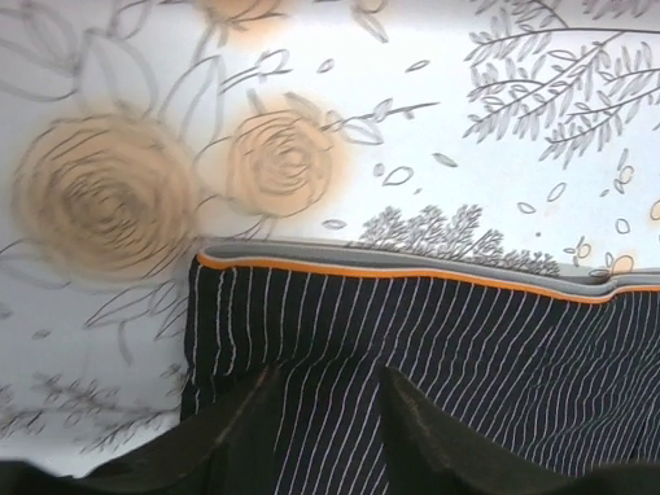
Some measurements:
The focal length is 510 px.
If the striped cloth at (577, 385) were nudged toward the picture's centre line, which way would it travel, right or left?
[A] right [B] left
B

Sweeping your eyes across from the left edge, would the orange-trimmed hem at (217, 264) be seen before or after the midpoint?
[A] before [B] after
A

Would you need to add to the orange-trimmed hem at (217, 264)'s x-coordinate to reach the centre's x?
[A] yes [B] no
A

